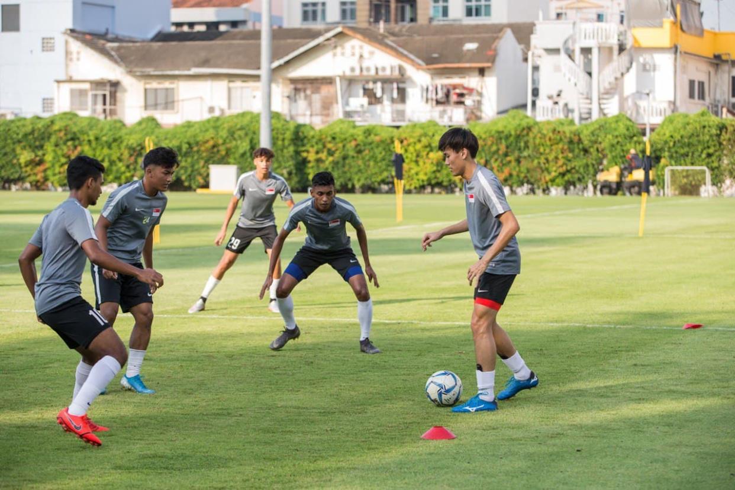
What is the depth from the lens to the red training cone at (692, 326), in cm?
1325.0
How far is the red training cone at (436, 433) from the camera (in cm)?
788.1
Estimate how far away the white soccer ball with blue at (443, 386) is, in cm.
892.2
